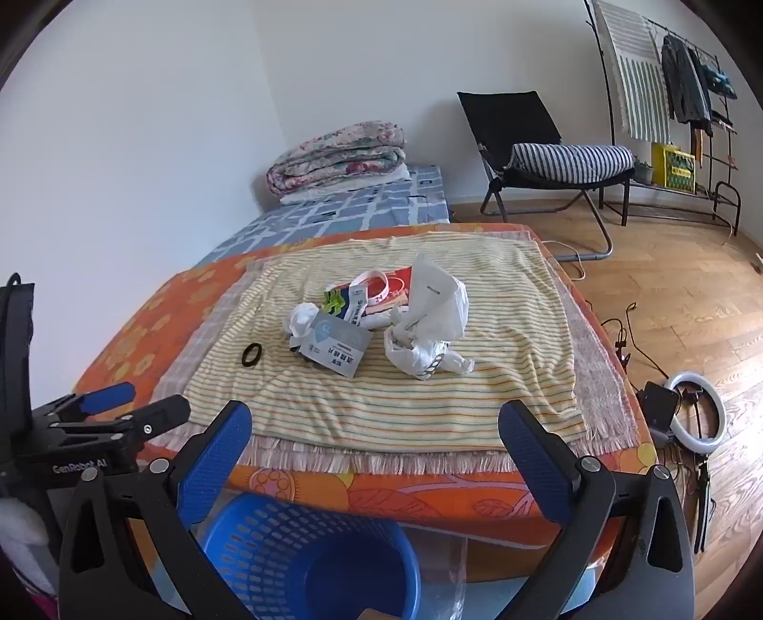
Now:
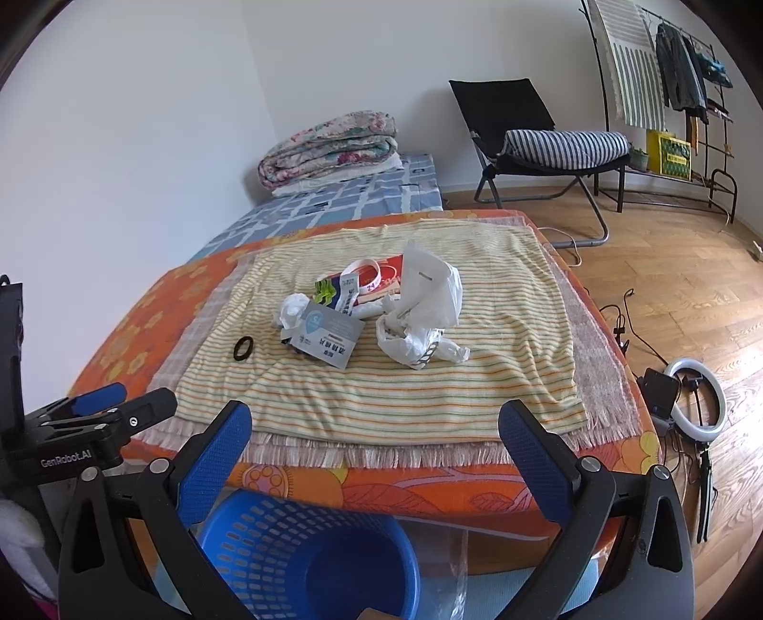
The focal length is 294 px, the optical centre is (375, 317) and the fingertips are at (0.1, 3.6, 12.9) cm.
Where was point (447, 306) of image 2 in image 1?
[453, 319]
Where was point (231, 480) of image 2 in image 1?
[237, 483]
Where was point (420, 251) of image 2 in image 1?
[429, 265]
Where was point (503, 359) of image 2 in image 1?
[506, 371]
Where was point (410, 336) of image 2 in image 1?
[417, 347]
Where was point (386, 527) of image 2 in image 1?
[389, 532]
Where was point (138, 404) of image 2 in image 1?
[152, 411]
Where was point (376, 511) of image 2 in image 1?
[381, 515]
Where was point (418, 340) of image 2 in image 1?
[424, 351]
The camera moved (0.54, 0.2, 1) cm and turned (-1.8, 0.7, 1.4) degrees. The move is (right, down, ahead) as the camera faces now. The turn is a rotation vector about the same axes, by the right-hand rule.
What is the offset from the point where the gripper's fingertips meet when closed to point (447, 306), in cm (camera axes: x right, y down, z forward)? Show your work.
In image 1: (453, 319)
Lens distortion: small
With the camera's turn undone = (453, 319) rotated by (1.8, -0.7, -1.4) degrees = (449, 308)
Disparity in x = 449 - 447 = 2 px, too small to triangulate
Depth by eye ~ 26.4 cm
Right of the camera = (x - centre x) * depth / focal length = (447 - 375) * 26.4 / 294 = 6.5 cm
Down from the camera = (y - centre y) * depth / focal length = (306 - 317) * 26.4 / 294 = -1.0 cm
From the fingertips = (right, down, depth) - fingertips = (6.5, -1.0, 26.4) - (0.1, 3.6, 12.9) = (6.4, -4.6, 13.5) cm
Between the fingers? no
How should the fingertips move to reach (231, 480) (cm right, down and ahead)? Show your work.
In image 1: (237, 483)
Lens distortion: too large to triangulate
Depth by eye ~ 23.7 cm
Right of the camera ~ -14.5 cm
Down from the camera ~ 16.5 cm
From the fingertips = (right, down, depth) - fingertips = (-14.5, 16.5, 23.7) - (0.1, 3.6, 12.9) = (-14.6, 12.9, 10.8) cm
Between the fingers? no
